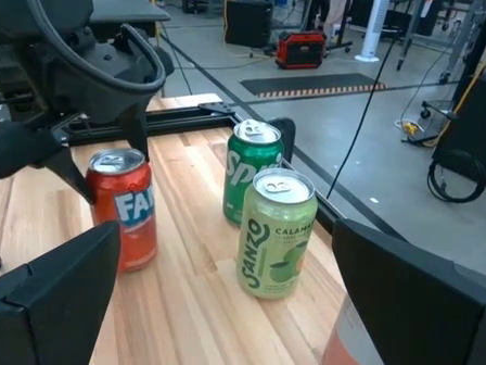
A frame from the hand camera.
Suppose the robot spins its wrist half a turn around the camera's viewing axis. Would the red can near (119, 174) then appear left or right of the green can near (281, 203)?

Right

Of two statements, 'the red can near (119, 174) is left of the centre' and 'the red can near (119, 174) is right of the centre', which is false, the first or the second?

The second

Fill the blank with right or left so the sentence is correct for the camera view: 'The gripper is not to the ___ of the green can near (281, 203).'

Right

